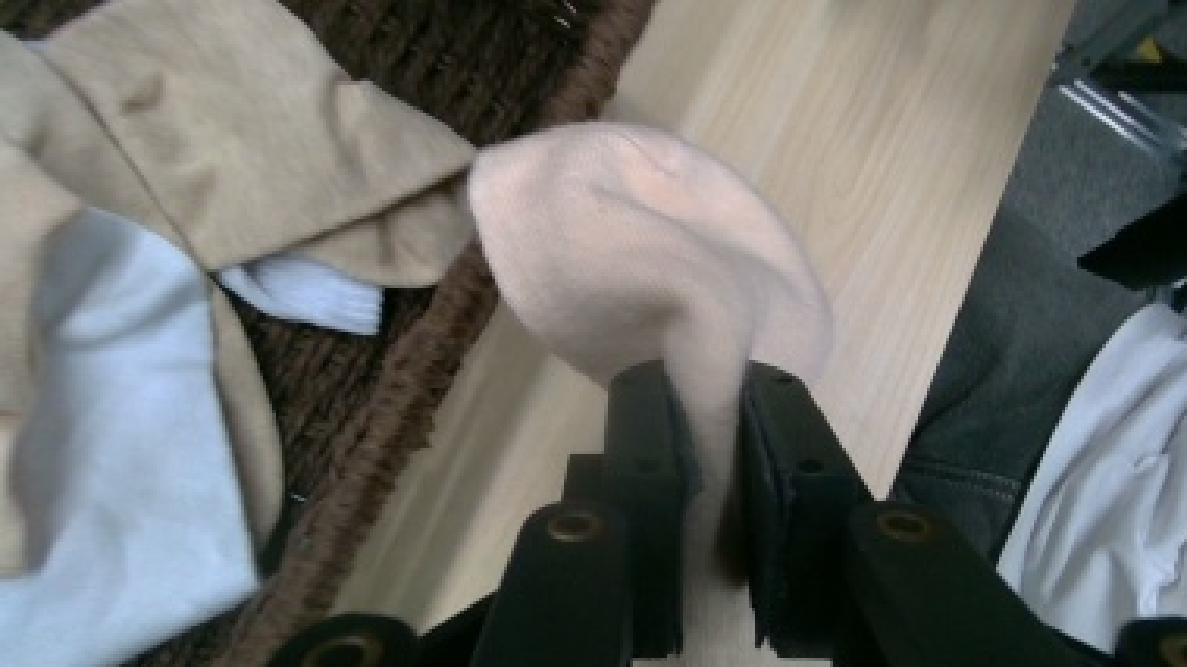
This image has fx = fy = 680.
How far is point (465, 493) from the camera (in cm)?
23.2
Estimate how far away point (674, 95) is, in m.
0.269
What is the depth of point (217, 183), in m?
0.201
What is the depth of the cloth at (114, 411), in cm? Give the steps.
Actual size ~ 12.1 cm
Opposite edges: (114, 217), (114, 665)
Size in pixels = 665 - 217 = 448 px
Distance from the camera = focal length * actual size / size in pixels = 680 * 12.1 / 448 = 18.4 cm
